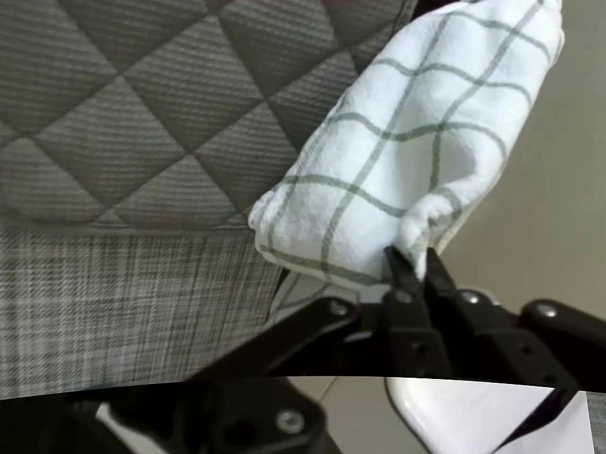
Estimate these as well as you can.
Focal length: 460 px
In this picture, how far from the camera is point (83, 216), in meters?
0.259 meters
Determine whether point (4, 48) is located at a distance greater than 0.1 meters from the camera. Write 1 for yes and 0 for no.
1
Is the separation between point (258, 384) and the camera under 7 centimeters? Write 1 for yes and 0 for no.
0
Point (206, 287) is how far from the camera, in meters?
0.330 meters
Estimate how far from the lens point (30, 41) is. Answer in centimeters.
20.4 centimeters
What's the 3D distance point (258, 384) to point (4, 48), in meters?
0.192 meters
